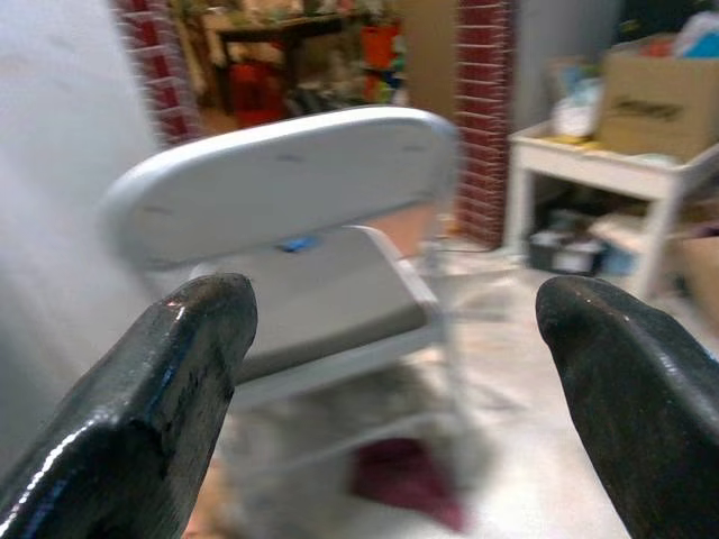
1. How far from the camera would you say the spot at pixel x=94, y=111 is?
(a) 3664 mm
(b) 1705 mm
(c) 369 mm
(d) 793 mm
d
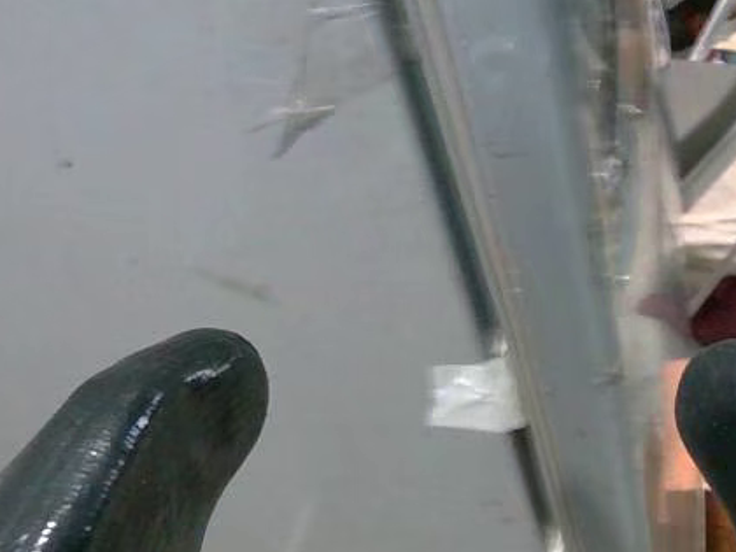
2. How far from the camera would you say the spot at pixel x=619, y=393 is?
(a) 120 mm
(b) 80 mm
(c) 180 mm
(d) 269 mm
d
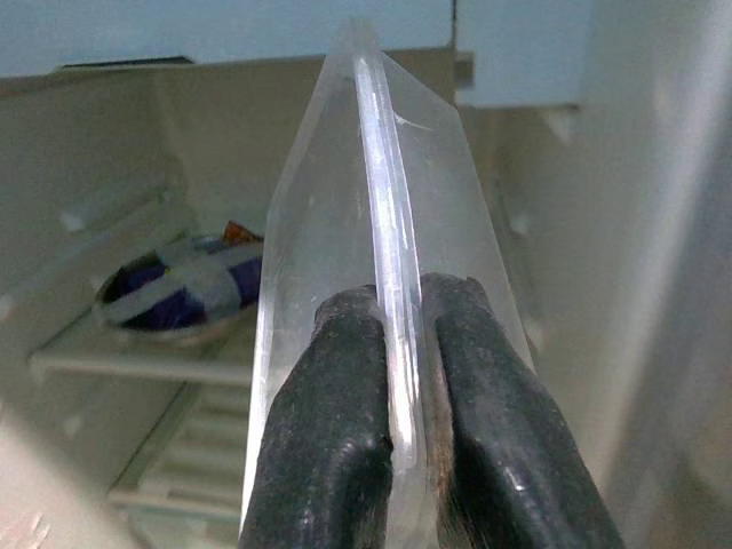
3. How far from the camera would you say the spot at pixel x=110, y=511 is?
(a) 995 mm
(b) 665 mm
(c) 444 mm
c
